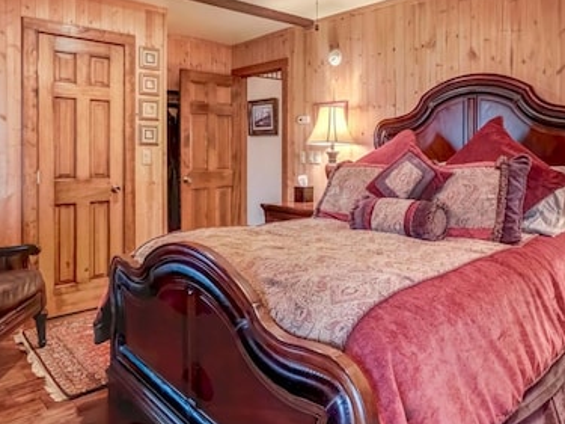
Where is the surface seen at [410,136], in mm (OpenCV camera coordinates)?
(927, -549, 3319)

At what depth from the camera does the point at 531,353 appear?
1.67 metres

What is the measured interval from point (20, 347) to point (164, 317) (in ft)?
5.67

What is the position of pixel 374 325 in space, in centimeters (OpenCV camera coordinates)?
(25, 30, 129)

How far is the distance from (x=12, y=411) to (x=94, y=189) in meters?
1.89

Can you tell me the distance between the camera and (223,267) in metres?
1.59

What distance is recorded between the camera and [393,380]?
120cm

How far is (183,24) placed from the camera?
4.70 m

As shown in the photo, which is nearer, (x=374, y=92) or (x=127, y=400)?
(x=127, y=400)

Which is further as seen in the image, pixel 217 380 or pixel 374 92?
pixel 374 92

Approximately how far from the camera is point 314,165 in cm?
463

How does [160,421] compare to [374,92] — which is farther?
[374,92]

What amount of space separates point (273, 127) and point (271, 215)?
1881 millimetres

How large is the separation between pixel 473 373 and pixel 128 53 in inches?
145

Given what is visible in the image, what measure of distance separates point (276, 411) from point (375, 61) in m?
3.26

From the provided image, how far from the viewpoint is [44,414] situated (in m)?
2.44

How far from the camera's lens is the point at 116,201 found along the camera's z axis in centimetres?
406

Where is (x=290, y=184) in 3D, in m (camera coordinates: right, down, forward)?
(0.08, -0.29, 4.90)

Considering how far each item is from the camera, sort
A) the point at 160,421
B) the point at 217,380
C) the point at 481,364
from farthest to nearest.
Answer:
1. the point at 160,421
2. the point at 217,380
3. the point at 481,364

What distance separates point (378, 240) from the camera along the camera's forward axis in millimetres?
2280

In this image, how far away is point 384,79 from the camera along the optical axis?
3.89 meters

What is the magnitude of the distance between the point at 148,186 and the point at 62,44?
4.39 feet

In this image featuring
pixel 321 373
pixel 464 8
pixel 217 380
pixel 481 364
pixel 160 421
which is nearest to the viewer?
pixel 321 373
